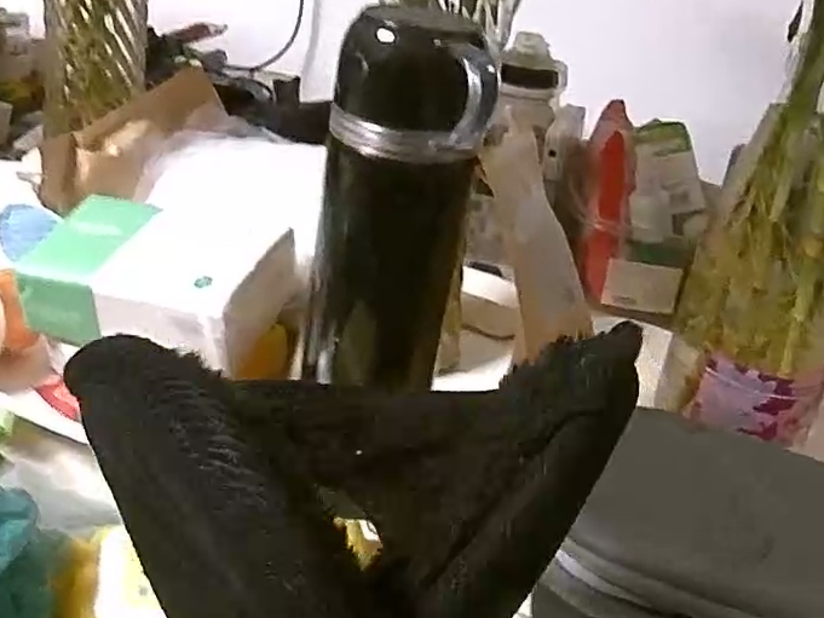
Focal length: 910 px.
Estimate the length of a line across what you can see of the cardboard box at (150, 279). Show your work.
Actual size ≈ 15.1 cm
Opposite edges: (22, 257), (288, 304)
Size in pixels = √((288 − 22)² + (304 − 257)²) = 270 px
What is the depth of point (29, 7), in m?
1.179
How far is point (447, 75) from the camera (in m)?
0.330
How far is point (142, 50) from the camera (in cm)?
60.2
